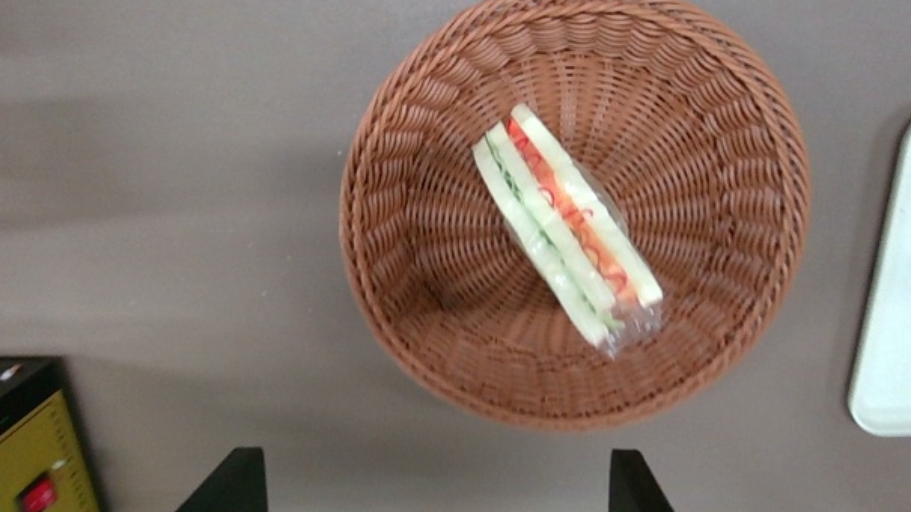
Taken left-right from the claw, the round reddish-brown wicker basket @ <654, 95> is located 4.8 inches right.
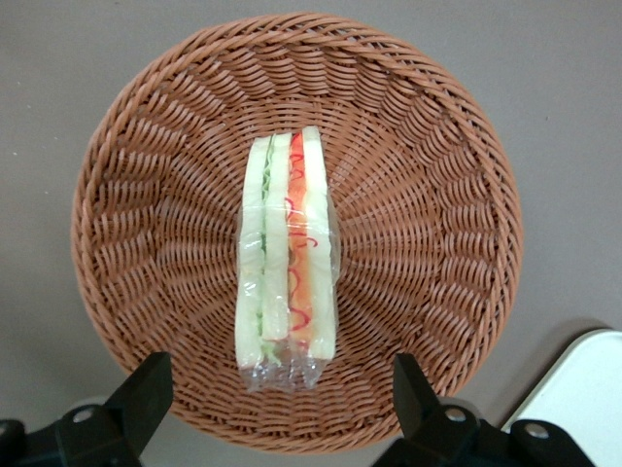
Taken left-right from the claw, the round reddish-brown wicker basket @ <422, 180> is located 3.6 inches right.
